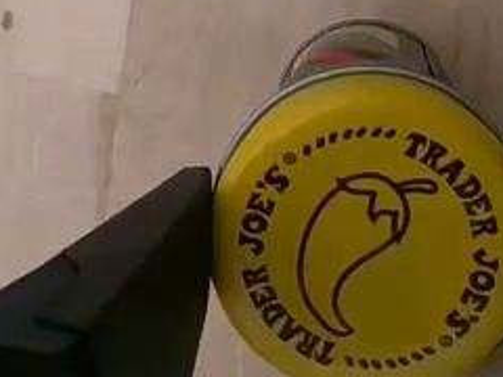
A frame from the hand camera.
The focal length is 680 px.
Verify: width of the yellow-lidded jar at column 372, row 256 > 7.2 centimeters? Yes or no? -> no
